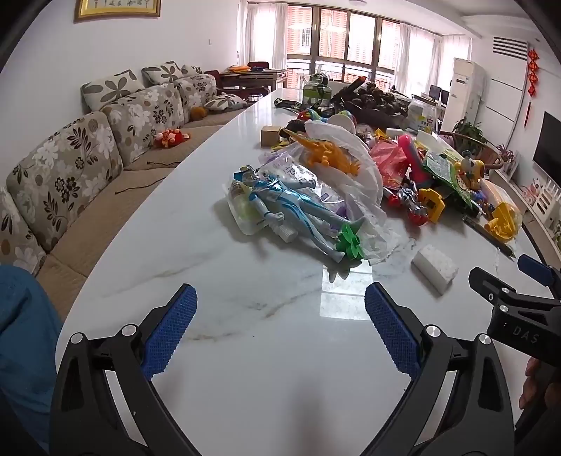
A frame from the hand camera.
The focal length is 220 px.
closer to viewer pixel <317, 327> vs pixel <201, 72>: Pixel <317, 327>
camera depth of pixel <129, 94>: 0.96 meters
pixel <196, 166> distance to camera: 0.35 meters
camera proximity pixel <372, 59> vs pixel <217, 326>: Pixel <217, 326>
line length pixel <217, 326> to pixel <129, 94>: 1.61 meters
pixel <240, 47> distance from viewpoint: 2.51 meters
